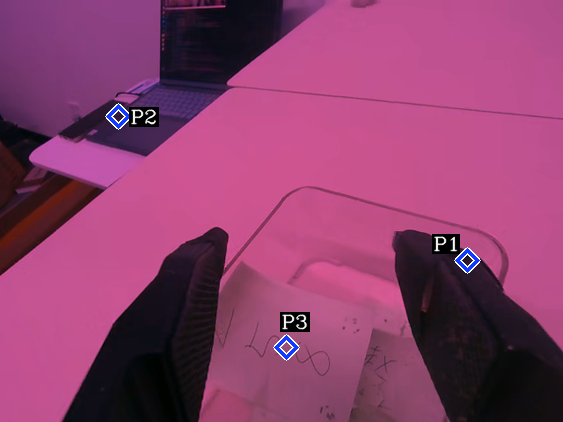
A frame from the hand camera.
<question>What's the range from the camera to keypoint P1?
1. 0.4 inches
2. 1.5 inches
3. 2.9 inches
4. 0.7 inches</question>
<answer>3</answer>
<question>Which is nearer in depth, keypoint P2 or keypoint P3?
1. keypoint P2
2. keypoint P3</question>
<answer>2</answer>
